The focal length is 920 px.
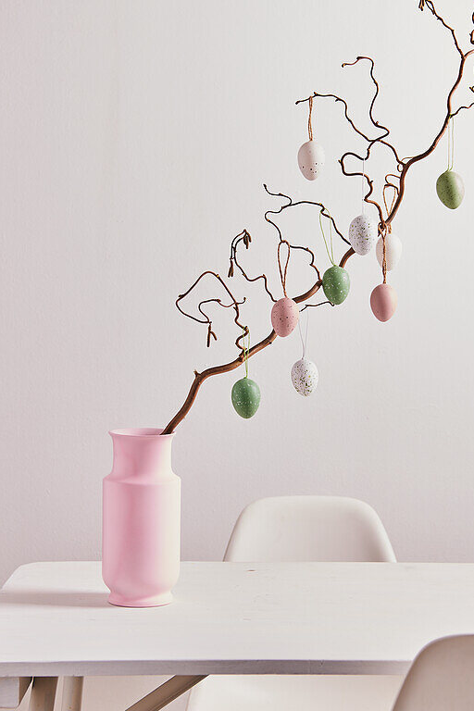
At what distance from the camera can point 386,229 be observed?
1.48 meters

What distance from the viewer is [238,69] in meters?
2.05

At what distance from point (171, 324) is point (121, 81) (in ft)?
1.80

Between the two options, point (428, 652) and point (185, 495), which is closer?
point (428, 652)

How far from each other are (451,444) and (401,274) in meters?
0.40

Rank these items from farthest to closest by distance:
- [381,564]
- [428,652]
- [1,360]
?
[1,360], [381,564], [428,652]

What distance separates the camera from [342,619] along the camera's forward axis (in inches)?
48.6

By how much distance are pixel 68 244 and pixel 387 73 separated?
81 cm

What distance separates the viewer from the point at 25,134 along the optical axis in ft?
6.68

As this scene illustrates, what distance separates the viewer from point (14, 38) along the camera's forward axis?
2.03 metres

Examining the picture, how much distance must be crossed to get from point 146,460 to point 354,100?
1102 millimetres

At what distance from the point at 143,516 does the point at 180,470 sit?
0.75m

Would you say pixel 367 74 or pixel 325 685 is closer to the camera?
pixel 325 685

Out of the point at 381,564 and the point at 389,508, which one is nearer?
the point at 381,564

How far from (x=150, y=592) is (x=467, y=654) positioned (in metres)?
0.57

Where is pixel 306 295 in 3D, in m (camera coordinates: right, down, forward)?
(0.11, -0.09, 1.46)

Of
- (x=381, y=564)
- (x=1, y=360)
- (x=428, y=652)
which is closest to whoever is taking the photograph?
(x=428, y=652)

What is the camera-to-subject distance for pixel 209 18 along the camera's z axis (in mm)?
2047

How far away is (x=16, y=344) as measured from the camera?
6.64 feet

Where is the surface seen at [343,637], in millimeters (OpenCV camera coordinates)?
(132, 351, 1150)

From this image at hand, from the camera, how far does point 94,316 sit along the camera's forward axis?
2032 mm

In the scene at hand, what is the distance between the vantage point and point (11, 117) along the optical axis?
6.67 ft

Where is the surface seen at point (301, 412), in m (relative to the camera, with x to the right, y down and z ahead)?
(0.14, 0.13, 2.05)
